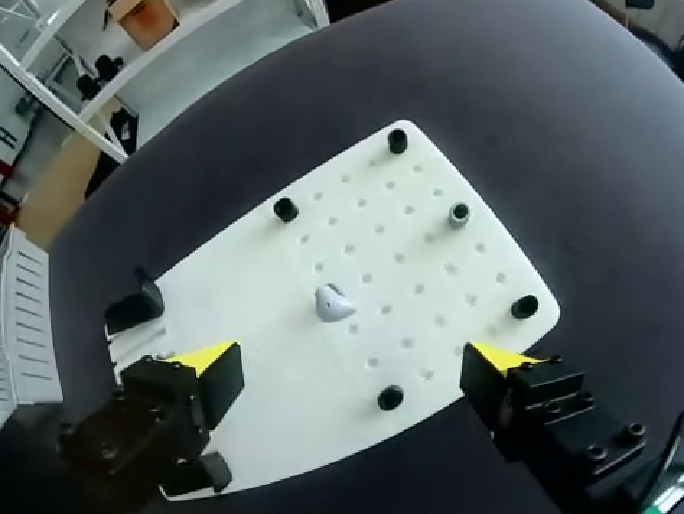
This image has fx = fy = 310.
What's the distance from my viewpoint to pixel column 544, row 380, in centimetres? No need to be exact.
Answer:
6
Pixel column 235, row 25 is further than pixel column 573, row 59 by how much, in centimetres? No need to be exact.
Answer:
105
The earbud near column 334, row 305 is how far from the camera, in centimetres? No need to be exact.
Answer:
13
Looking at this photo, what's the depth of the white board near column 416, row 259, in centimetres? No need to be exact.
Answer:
16
